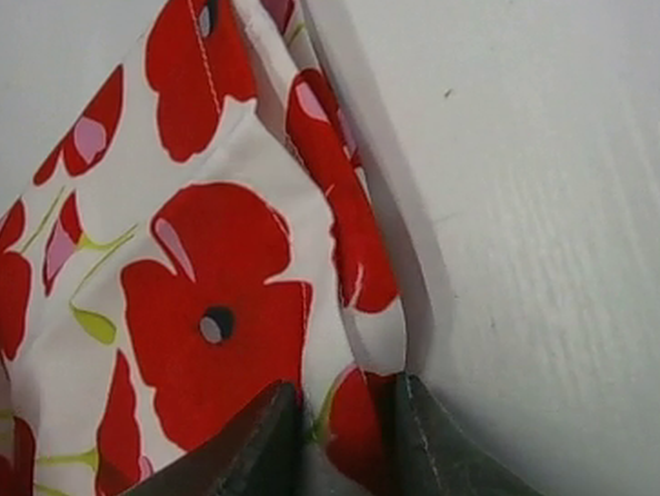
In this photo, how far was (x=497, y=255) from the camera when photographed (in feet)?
0.44

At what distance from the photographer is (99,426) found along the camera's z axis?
20.3 cm

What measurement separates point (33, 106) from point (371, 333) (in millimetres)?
216

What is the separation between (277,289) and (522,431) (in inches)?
2.45

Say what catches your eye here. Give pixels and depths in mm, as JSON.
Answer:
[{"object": "flower skirt", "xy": [195, 297], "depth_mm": 179}]

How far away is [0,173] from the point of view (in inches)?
12.27

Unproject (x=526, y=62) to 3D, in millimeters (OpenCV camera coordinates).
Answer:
(38, -35, 139)

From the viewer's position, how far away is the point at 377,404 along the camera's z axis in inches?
5.32

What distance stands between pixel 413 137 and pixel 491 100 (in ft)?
0.06

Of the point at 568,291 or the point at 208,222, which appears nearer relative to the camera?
the point at 568,291

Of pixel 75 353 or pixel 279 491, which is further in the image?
pixel 75 353

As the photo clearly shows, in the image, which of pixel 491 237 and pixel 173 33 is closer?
pixel 491 237

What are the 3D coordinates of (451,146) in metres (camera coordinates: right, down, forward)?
(0.025, -0.021, 0.147)

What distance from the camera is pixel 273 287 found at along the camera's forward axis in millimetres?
160

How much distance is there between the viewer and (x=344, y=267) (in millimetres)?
145

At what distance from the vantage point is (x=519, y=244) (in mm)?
132

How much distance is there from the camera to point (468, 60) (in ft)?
0.48

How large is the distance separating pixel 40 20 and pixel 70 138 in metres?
0.09
